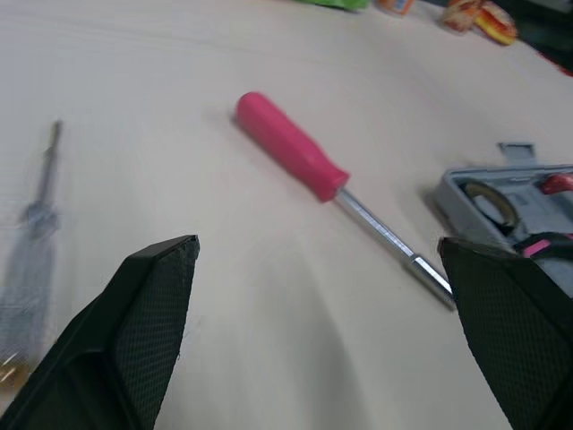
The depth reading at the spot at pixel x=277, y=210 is 7.4 inches.
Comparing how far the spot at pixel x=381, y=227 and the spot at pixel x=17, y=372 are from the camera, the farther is the spot at pixel x=381, y=227.
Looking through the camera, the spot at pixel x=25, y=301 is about 4.6 inches away.
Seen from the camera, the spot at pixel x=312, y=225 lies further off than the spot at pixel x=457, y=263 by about 3.8 inches.
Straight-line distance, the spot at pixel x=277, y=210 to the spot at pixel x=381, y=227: 2.3 inches.
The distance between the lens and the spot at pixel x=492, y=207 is 8.8 inches.
